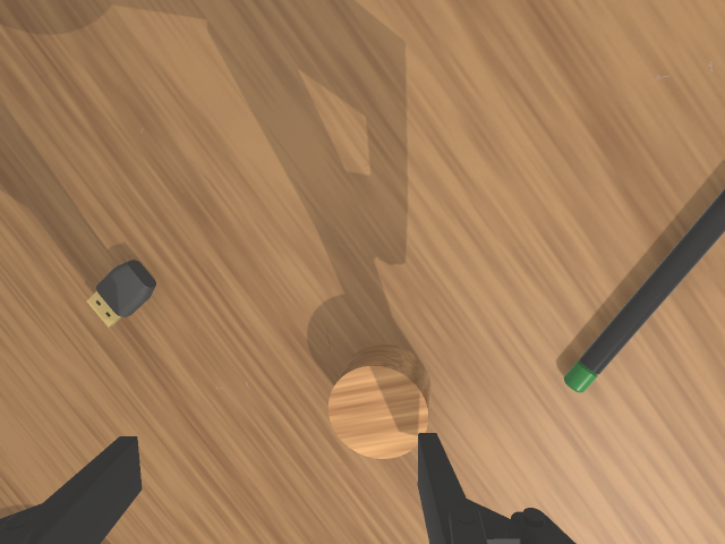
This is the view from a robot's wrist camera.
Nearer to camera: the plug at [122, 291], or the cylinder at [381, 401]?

The cylinder.

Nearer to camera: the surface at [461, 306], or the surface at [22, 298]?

The surface at [461, 306].

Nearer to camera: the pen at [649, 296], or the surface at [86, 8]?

The pen at [649, 296].

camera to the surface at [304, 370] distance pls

~7.2 in.

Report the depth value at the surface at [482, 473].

~7.0 in.

